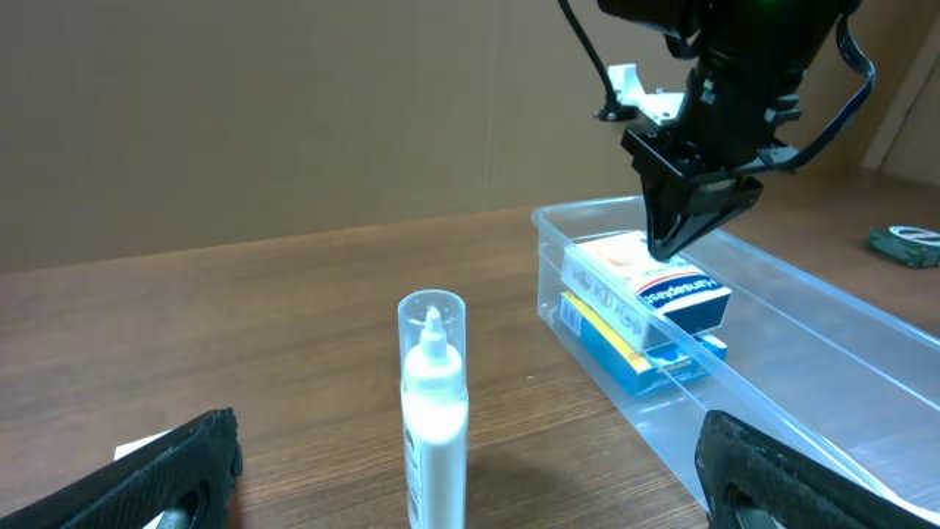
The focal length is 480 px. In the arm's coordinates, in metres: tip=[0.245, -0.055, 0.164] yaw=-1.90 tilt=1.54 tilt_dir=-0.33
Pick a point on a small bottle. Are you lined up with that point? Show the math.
Small bottle: at (422, 357)
Going straight down, the gripper lands: below the picture
Offset right in the picture: about -0.018 m
Offset up in the picture: about 0.085 m
Picture right, in the arm's axes = (cos(yaw), sin(yaw)) = (cos(-1.90), sin(-1.90)) = (-0.323, -0.946)
Picture up, in the arm's axes = (-sin(yaw), cos(yaw)) = (0.946, -0.323)
Move = offset right * picture right + offset up * picture up = -0.018 * (-0.323, -0.946) + 0.085 * (0.946, -0.323) = (0.086, -0.010) m
New position = tip + move = (0.245, -0.055) + (0.086, -0.010) = (0.331, -0.065) m
Length of the move = sqrt(0.086^2 + (-0.010)^2) = 0.087 m
Lined up (within 0.02 m)? 0.087 >= 0.02, so no
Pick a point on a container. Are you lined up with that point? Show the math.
Container: at (827, 375)
Going straight down, the gripper lands: below the picture
Offset right in the picture: about 0.237 m
Offset up in the picture: about 0.174 m
Picture right, in the arm's axes = (cos(yaw), sin(yaw)) = (cos(-1.90), sin(-1.90)) = (-0.323, -0.946)
Picture up, in the arm's axes = (-sin(yaw), cos(yaw)) = (0.946, -0.323)
Move = offset right * picture right + offset up * picture up = 0.237 * (-0.323, -0.946) + 0.174 * (0.946, -0.323) = (0.088, -0.280) m
New position = tip + move = (0.245, -0.055) + (0.088, -0.280) = (0.333, -0.335) m
Length of the move = sqrt(0.088^2 + (-0.280)^2) = 0.294 m
Lined up (within 0.02 m)? 0.294 >= 0.02, so no
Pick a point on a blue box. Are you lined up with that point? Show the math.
Blue box: at (632, 368)
Going straight down, the gripper lands: below the picture
Offset right in the picture: about 0.108 m
Offset up in the picture: about 0.179 m
Picture right, in the arm's axes = (cos(yaw), sin(yaw)) = (cos(-1.90), sin(-1.90)) = (-0.323, -0.946)
Picture up, in the arm's axes = (-sin(yaw), cos(yaw)) = (0.946, -0.323)
Move = offset right * picture right + offset up * picture up = 0.108 * (-0.323, -0.946) + 0.179 * (0.946, -0.323) = (0.134, -0.160) m
New position = tip + move = (0.245, -0.055) + (0.134, -0.160) = (0.379, -0.215) m
Length of the move = sqrt(0.134^2 + (-0.160)^2) = 0.209 m
Lined up (within 0.02 m)? 0.209 >= 0.02, so no
